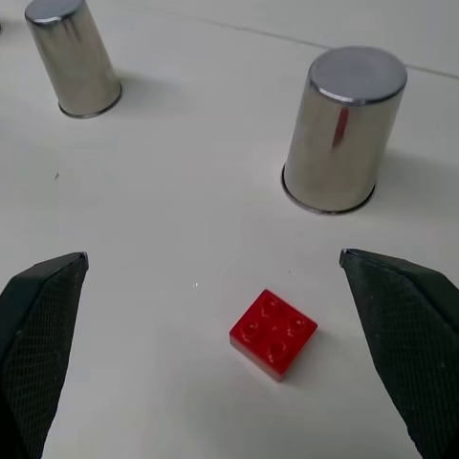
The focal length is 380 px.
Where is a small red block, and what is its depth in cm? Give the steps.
Location: (274, 333)
Edges: (243, 314), (299, 354)
Size in the image = √((299 - 243)² + (354 - 314)²) = 69 px
True size ≈ 3.1 cm
Depth = focal length · true size / size in the image = 380 · 3.1 / 69 = 17.1 cm
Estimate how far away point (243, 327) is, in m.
0.179
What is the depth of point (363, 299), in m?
0.092
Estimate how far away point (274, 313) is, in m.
0.182
